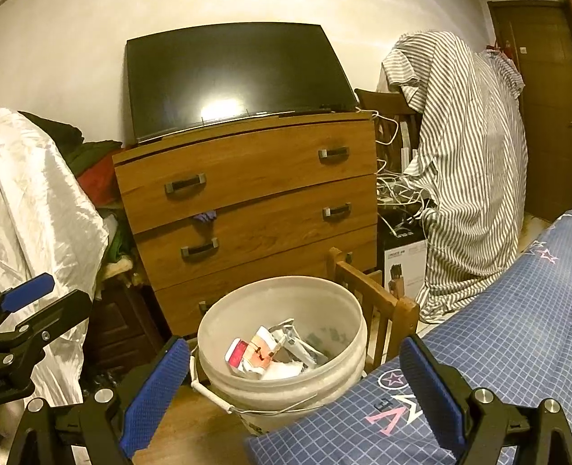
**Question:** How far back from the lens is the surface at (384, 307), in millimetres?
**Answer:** 404 millimetres.

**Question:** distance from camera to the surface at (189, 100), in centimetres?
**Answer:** 78 centimetres.

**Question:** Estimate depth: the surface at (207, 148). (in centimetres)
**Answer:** 63 centimetres.

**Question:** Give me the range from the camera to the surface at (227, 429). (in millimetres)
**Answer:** 674 millimetres.

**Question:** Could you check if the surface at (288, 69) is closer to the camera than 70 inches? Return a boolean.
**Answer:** True

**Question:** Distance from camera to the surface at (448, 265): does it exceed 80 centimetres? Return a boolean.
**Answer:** True

